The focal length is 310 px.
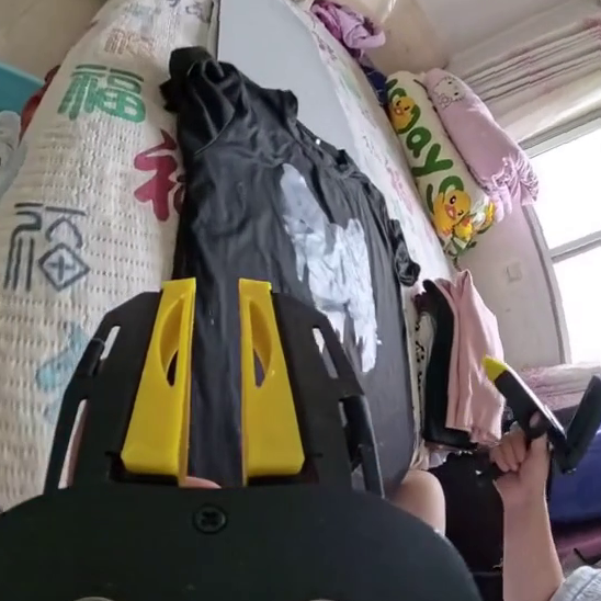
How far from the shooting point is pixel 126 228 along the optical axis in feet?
0.698

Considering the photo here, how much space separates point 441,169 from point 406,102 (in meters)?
0.455

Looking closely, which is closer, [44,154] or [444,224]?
[44,154]

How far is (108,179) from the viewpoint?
8.13 inches

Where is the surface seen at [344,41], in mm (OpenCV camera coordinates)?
(351, -1439, 1387)

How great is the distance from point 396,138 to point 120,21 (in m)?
1.462

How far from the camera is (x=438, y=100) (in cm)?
136.0

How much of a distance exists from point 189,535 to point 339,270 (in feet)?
1.368

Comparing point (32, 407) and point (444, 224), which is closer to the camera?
point (32, 407)

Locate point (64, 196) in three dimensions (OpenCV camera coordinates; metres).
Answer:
(-0.176, -0.079, 0.177)

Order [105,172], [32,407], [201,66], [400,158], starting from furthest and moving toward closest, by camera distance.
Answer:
[400,158] → [201,66] → [105,172] → [32,407]

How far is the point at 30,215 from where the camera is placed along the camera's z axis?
0.522ft

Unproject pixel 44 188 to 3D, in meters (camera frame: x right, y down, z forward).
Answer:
(-0.192, -0.086, 0.168)

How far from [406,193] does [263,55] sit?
779 mm

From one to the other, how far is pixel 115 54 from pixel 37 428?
39.9 centimetres

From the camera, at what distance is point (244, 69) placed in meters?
0.408

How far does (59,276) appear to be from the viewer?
165 millimetres

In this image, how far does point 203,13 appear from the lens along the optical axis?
1.362 feet

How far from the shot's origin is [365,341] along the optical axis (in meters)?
0.465

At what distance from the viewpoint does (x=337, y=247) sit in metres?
0.459

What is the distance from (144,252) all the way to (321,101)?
0.642 metres

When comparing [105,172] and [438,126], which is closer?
[105,172]

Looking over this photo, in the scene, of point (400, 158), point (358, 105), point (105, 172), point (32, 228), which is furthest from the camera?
point (400, 158)
